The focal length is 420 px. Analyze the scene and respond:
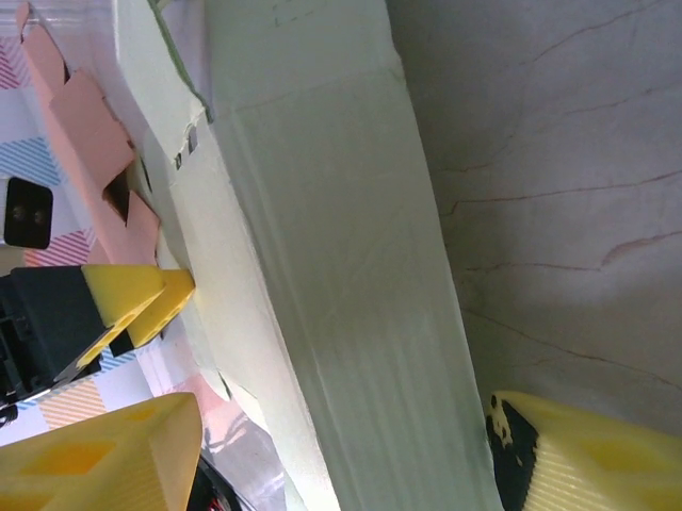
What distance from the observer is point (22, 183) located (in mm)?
253

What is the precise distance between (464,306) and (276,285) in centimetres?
5.5

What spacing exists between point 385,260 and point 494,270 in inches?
1.17

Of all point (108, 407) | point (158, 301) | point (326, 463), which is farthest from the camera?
point (108, 407)

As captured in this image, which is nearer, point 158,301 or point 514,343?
point 514,343

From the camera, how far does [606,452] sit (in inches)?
2.69

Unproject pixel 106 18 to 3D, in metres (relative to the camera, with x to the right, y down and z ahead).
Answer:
(-0.137, -0.142, 0.247)

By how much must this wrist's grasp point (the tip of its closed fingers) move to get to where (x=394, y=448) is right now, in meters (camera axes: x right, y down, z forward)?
(0.012, 0.009, 0.004)

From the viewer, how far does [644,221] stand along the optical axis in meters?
0.073

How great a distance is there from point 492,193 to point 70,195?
2.463 ft

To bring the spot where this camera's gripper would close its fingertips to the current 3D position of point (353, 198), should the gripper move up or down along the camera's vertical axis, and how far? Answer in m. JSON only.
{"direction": "up", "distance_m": 0.047}

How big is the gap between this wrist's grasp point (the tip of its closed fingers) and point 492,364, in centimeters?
4.5

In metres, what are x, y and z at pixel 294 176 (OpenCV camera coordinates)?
(-0.008, -0.016, 0.082)

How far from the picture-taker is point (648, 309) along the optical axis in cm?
7.7

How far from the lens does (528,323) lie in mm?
98

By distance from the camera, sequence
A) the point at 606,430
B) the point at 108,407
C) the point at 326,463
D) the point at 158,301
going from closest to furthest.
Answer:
the point at 606,430 → the point at 326,463 → the point at 158,301 → the point at 108,407

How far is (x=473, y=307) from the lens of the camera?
0.359ft

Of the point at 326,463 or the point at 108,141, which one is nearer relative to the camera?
the point at 326,463

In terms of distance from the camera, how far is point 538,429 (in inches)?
2.84

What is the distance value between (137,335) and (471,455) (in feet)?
0.846

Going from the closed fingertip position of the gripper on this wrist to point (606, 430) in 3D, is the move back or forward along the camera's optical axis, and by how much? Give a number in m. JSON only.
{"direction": "back", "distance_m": 0.022}

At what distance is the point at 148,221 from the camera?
12.70 inches

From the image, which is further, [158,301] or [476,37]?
[158,301]

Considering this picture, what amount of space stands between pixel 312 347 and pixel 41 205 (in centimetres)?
26.4

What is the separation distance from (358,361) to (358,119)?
5.1 centimetres

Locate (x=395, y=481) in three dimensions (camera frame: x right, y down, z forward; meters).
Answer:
(0.014, 0.053, 0.097)

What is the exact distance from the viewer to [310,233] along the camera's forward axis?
0.084 meters
